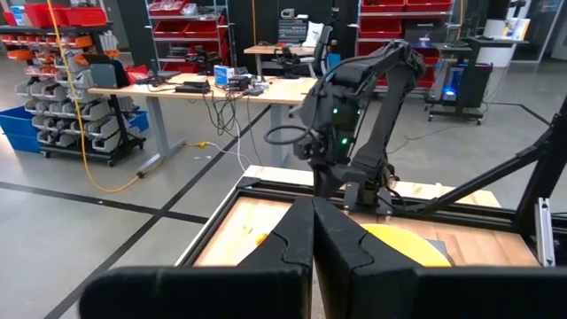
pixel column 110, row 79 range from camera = 7.6 feet.
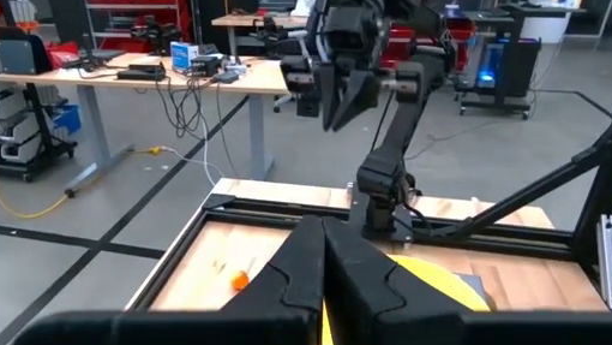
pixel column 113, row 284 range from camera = 5.9 feet.
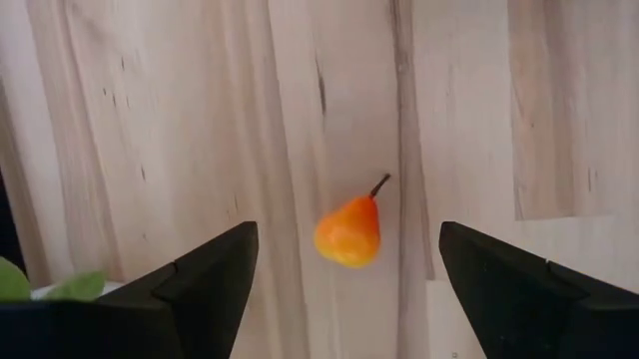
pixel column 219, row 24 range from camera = 0.5 feet.
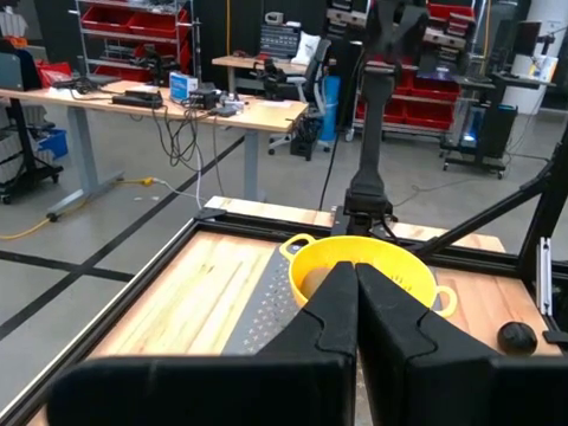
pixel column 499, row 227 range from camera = 9.0 feet.
